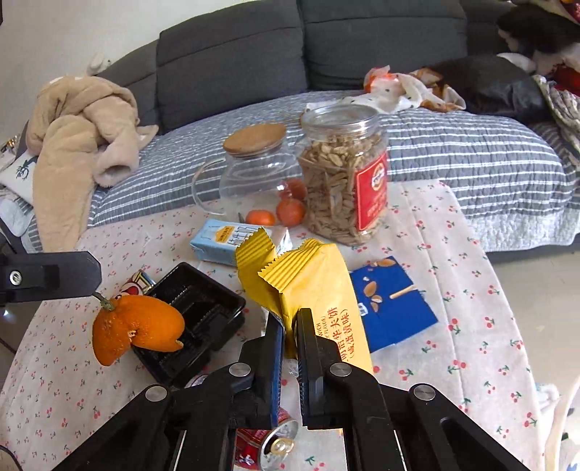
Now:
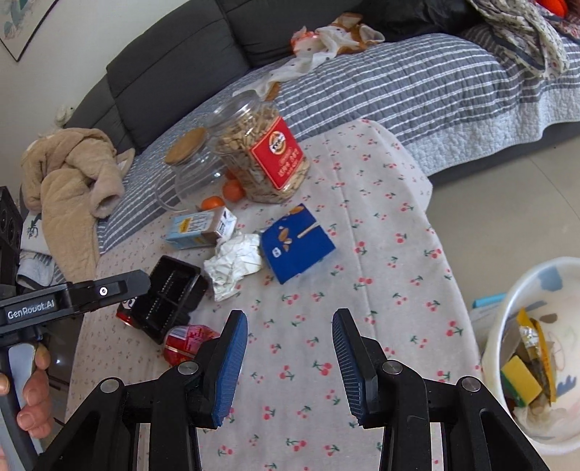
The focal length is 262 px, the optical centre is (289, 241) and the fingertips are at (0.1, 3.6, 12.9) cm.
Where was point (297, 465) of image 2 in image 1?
out of view
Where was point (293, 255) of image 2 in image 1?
[385, 319]
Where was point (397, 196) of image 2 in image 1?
[483, 276]
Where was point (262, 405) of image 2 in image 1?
out of view
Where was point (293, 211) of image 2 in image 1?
[382, 263]
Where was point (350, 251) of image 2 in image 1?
[444, 327]
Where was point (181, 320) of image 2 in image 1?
[200, 362]
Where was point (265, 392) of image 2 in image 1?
out of view
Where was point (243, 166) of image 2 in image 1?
[332, 188]
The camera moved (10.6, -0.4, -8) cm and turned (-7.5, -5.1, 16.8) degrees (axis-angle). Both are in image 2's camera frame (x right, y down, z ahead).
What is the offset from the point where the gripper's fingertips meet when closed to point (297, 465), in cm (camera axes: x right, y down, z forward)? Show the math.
Match in image 1: out of view, so can't triangulate
Estimated depth ≈ 16.0 cm
Right of the camera ≈ 0.7 cm
Down from the camera ≈ 18.8 cm
Offset = (right, down, depth) - fingertips = (0.7, 18.8, 16.0) - (0.1, 3.6, 12.9) = (0.6, 15.2, 3.1) cm
Between the fingers? no
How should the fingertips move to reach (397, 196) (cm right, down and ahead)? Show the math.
Match in image 1: (483, 276)
Lens distortion: too large to triangulate
Estimated depth ≈ 29.2 cm
Right of the camera ≈ 12.9 cm
Down from the camera ≈ -5.4 cm
Offset = (right, down, depth) - fingertips = (12.9, -5.4, 29.2) - (0.1, 3.6, 12.9) = (12.8, -9.0, 16.3) cm
Between the fingers? no
